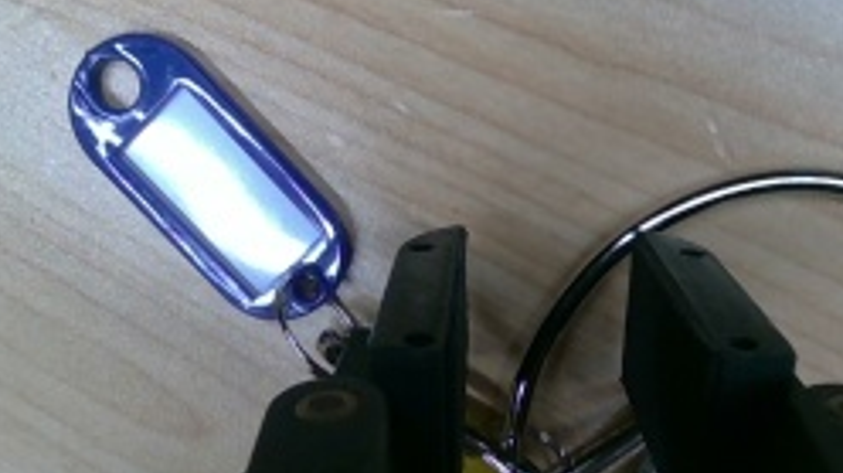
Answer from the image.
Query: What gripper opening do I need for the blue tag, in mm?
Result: 21 millimetres
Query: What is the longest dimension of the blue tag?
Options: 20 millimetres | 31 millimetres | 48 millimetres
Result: 48 millimetres
